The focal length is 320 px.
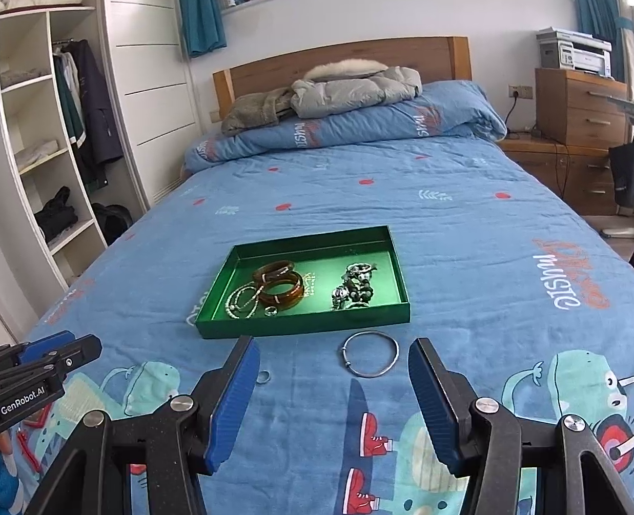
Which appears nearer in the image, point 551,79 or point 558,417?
point 558,417

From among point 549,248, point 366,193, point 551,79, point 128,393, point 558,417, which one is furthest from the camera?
point 551,79

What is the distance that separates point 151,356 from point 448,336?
0.428 metres

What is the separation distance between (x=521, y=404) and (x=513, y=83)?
1961 mm

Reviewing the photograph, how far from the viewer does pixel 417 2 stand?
1.316m

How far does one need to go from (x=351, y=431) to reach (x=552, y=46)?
201.2 cm

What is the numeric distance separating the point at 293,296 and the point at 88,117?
148.6 cm

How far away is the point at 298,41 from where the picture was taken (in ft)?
5.188

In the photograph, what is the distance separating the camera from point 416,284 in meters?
0.459

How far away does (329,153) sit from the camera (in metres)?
1.271

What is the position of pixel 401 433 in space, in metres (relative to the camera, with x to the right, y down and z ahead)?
(0.081, 0.175, 0.270)

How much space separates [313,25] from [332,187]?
1333 mm

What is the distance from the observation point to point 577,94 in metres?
1.051

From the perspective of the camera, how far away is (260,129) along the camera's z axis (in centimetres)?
141.4

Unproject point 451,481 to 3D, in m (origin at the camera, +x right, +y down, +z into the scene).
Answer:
(0.118, 0.204, 0.213)

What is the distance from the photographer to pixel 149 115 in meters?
1.496

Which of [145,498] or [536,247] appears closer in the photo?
[145,498]

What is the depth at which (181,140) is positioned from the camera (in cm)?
180.4

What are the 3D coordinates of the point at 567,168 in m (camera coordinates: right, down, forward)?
(1.342, -0.491, 1.262)

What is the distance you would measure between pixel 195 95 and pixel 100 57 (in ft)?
2.703

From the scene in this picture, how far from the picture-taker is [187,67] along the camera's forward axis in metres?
1.758

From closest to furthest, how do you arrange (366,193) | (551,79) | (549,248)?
(549,248) < (366,193) < (551,79)

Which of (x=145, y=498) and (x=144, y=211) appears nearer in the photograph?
(x=145, y=498)
